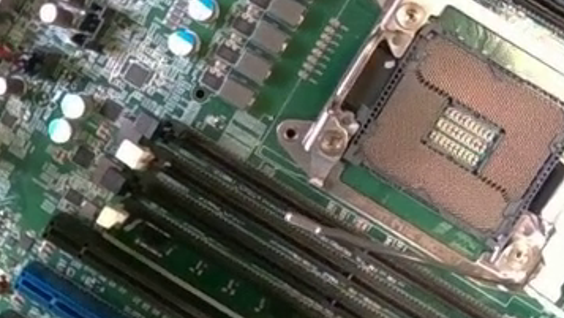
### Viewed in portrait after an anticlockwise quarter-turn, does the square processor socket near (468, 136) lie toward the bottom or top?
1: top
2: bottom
1

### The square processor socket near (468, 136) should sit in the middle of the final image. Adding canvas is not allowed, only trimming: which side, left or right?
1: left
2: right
1

